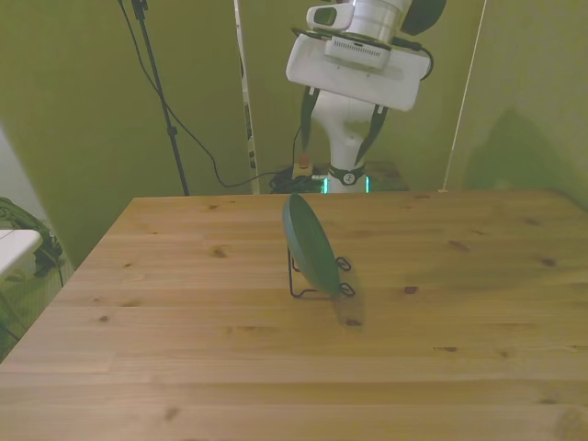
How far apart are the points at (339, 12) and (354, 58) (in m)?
0.064
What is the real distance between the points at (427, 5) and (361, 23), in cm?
14.9
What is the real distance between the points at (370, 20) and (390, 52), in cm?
5.4
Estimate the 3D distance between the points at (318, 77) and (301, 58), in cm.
3.7
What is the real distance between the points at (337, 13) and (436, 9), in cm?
18.3
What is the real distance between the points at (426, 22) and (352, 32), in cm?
16.4
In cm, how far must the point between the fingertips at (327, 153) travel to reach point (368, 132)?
7.4
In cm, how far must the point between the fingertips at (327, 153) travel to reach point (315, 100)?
8.6
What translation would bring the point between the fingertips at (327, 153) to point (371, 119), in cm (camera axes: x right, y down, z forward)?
6.4, -4.5, -3.8
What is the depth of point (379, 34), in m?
0.491
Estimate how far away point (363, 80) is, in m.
0.528
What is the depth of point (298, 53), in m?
0.533
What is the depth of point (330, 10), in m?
0.497
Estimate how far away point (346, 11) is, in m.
0.489
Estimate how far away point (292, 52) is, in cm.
53.2
